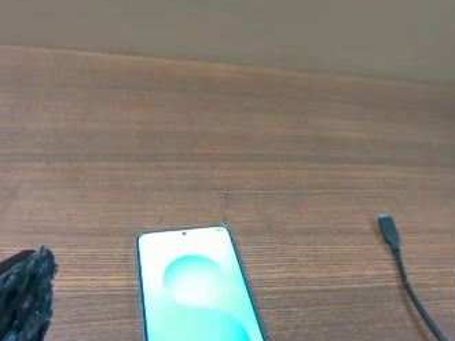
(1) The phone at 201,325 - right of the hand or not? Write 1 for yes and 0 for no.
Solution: 0
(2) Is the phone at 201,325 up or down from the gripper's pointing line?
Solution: down
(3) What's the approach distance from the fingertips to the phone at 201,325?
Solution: 4.5 inches
